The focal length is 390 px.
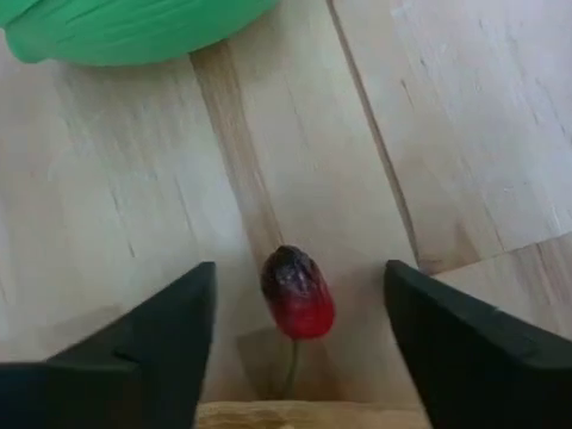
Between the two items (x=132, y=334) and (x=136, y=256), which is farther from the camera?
(x=136, y=256)

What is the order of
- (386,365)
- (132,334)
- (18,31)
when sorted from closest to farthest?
(132,334)
(18,31)
(386,365)

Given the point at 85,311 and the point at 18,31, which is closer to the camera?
the point at 18,31

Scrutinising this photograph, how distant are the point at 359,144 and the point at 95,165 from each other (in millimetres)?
80

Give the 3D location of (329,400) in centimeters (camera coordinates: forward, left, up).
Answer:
(11.3, -1.2, -5.4)

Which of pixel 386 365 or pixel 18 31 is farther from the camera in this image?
pixel 386 365

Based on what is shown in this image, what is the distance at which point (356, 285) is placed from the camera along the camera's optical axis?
0.369ft

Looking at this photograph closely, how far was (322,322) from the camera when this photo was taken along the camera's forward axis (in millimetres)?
99

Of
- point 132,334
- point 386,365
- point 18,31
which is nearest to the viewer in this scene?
point 132,334

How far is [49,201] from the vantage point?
0.119 metres

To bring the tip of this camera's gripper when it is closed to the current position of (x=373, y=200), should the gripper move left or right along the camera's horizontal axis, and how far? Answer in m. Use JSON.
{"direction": "right", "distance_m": 0.018}

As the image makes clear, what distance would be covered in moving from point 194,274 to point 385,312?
5.5cm

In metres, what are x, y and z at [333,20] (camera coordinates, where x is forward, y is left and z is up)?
(0.113, -0.014, 0.056)

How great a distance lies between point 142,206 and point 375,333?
7.8 centimetres

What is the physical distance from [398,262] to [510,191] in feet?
0.124

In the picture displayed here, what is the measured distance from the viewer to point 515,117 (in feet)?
0.359

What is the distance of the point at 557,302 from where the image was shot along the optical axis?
0.109m

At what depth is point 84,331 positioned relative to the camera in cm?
11.8

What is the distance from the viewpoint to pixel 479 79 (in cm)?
11.0

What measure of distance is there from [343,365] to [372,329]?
1.3 centimetres

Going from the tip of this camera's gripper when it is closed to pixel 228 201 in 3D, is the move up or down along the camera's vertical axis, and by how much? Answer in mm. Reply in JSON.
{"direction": "up", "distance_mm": 22}

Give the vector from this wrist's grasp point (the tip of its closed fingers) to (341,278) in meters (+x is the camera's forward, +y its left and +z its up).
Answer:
(0.003, -0.009, 0.000)

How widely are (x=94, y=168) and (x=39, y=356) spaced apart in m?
0.062

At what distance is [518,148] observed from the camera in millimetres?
109

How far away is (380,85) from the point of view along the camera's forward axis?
0.112m

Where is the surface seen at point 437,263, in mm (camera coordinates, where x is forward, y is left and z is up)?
(111, -43, -14)

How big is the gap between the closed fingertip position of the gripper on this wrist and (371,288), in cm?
1.8
